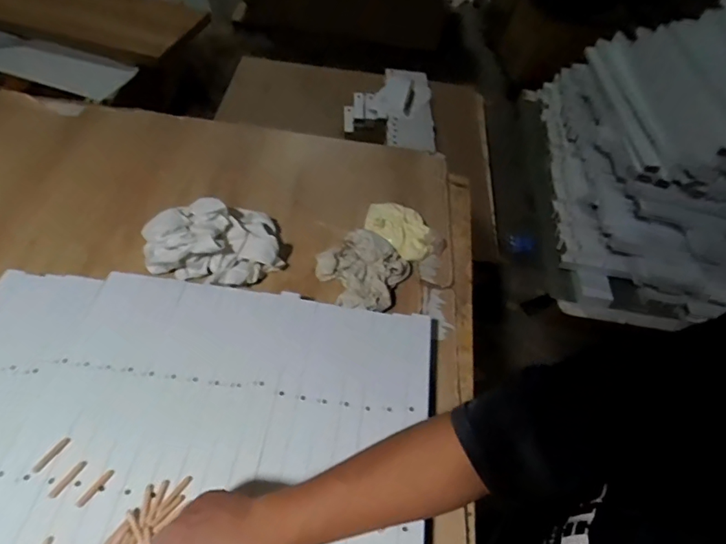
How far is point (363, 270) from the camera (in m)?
0.70
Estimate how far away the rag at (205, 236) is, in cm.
69.1
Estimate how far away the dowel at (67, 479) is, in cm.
48.0
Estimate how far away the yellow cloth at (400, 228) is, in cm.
78.8
